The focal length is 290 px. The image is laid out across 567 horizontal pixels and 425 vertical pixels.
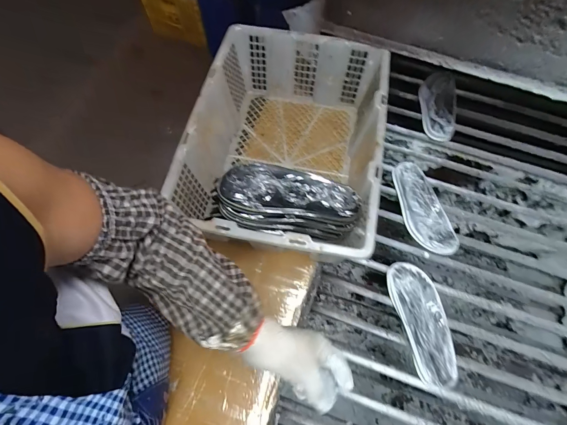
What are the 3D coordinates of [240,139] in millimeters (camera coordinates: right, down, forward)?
(-107, -181, 731)

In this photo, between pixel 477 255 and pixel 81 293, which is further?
pixel 477 255

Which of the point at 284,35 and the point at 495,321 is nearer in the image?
the point at 284,35

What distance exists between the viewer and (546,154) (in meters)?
0.847

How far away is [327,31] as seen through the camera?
653 millimetres

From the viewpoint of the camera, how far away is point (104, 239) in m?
0.277

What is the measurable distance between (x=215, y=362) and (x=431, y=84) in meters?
0.910

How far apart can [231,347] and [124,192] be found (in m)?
0.222

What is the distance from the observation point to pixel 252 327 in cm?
36.1

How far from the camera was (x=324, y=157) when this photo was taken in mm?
712

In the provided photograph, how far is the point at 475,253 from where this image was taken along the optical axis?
1.104m

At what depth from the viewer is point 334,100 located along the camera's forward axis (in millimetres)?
766

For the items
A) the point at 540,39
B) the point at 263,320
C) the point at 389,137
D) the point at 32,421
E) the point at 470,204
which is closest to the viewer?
the point at 32,421

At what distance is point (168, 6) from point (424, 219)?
2.037 meters

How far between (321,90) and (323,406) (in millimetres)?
670

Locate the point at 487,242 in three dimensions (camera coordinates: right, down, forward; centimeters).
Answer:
(73.0, 10.7, 104.7)

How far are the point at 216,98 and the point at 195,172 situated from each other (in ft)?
0.582

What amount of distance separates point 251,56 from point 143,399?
705mm

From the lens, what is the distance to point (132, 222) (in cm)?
30.9

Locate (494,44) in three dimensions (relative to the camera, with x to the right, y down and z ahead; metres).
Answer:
(0.407, -0.325, 0.566)

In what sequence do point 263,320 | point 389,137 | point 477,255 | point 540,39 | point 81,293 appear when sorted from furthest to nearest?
1. point 477,255
2. point 389,137
3. point 540,39
4. point 263,320
5. point 81,293

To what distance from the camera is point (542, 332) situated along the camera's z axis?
949mm

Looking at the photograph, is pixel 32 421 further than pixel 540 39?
No
